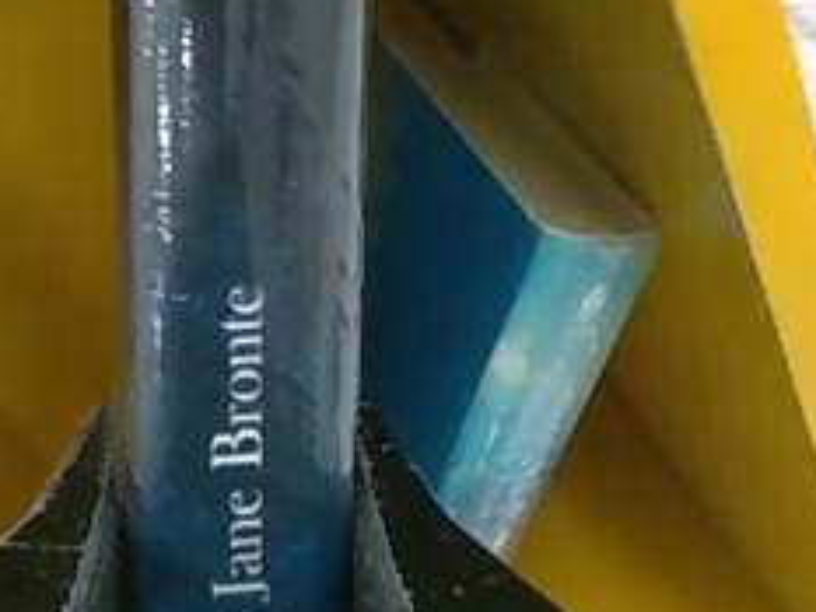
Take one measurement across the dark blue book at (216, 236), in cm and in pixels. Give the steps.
Real size ≈ 1.7 cm
Edges: (124, 236), (358, 236)
Apparent size = 358 - 124 = 234 px
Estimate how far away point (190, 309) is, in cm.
9.8
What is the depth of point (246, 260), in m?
0.097
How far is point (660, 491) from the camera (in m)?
0.362
